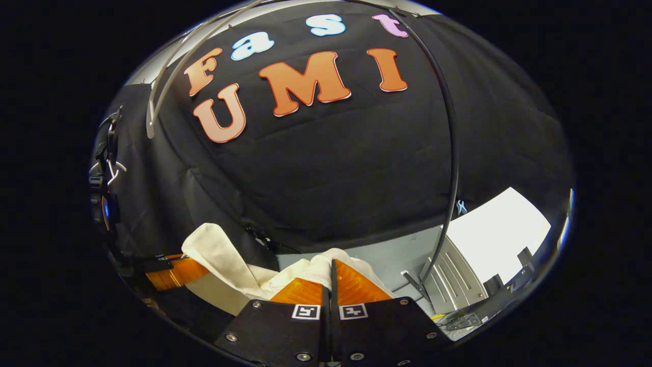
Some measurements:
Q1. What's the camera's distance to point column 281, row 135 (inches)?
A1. 28.7 inches

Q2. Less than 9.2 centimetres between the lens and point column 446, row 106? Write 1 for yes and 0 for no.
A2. 0

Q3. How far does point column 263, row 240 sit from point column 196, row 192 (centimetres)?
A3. 67.3 centimetres

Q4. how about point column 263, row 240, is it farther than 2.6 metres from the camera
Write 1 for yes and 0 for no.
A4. 0

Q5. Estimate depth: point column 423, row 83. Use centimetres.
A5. 57.0 centimetres

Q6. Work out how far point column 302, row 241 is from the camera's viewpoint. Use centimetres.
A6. 120.0 centimetres

